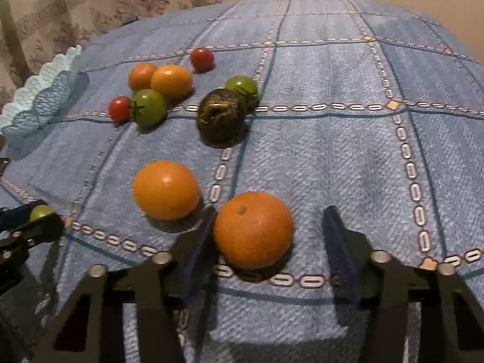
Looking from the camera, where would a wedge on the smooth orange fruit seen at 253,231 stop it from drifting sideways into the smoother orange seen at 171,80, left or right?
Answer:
left
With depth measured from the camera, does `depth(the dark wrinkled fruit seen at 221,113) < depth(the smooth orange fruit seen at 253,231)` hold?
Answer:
no
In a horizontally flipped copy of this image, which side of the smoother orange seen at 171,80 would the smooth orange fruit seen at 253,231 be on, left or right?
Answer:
left
